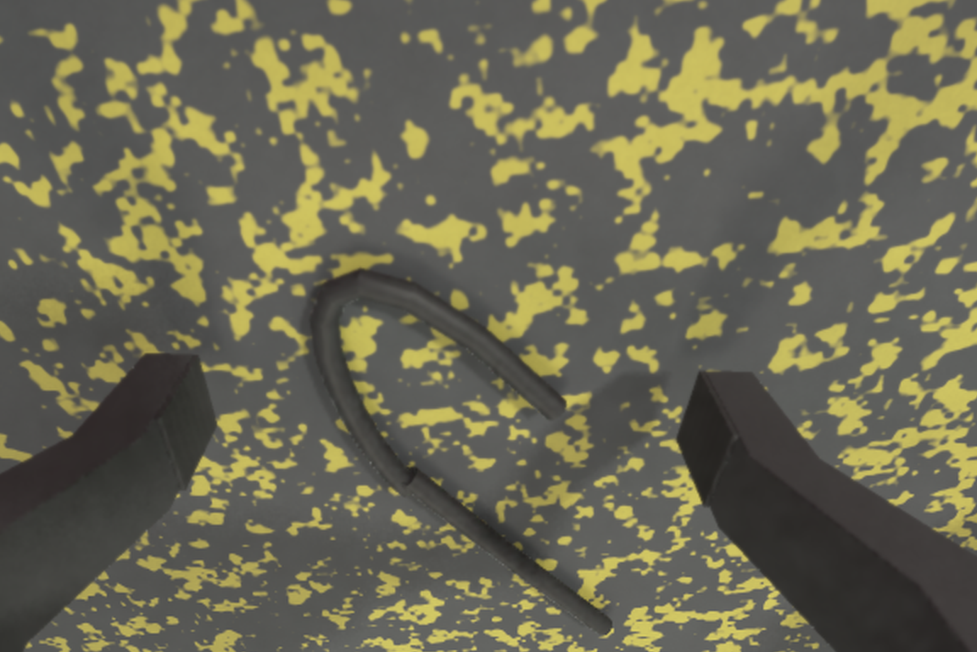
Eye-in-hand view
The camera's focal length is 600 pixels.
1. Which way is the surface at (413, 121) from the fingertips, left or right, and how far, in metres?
left: 0.006 m
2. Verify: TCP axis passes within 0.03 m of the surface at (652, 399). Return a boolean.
false
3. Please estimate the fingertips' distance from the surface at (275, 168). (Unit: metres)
roughly 0.052 m
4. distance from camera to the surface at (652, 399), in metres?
roughly 0.133 m
